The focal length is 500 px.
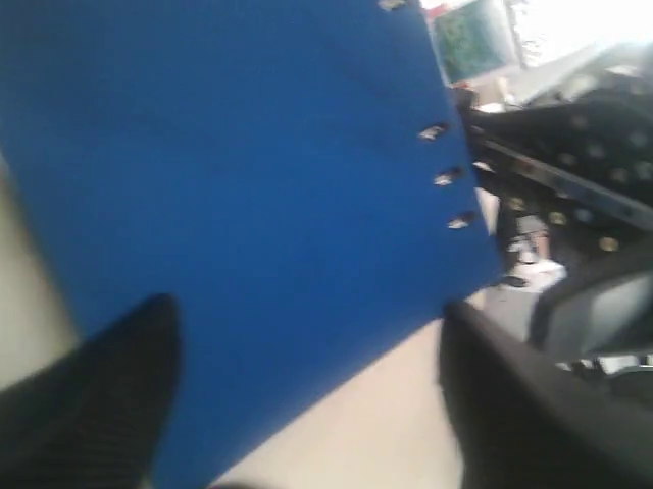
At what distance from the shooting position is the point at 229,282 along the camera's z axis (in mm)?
145

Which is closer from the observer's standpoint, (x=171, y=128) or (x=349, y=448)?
(x=171, y=128)

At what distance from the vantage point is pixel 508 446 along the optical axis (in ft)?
0.29

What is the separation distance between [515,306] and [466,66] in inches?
42.79

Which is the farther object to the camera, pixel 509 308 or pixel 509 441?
pixel 509 308

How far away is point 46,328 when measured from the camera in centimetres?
13.5

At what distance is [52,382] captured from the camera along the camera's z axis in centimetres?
7.5

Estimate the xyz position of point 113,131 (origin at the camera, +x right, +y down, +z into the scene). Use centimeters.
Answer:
(-5.3, -2.3, 12.8)

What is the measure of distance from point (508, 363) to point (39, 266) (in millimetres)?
121

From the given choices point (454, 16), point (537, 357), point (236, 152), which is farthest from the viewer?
point (454, 16)

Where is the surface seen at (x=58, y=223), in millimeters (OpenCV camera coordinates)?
(-66, 0, 126)

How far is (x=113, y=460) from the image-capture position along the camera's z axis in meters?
0.08

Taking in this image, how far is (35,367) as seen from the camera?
13.0 cm

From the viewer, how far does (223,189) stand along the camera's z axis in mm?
141

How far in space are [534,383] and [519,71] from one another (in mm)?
304

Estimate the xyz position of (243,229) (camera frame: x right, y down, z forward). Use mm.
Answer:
(-23, 2, 145)

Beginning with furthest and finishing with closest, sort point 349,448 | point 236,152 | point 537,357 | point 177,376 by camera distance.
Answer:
point 349,448 > point 236,152 > point 177,376 > point 537,357

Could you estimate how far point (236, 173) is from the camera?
0.465 ft

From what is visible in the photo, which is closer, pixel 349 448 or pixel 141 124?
pixel 141 124

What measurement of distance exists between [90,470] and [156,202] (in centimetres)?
7.4

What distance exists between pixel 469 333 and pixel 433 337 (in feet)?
1.15

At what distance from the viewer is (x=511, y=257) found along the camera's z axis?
139.6 centimetres

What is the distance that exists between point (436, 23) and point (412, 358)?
0.24 m
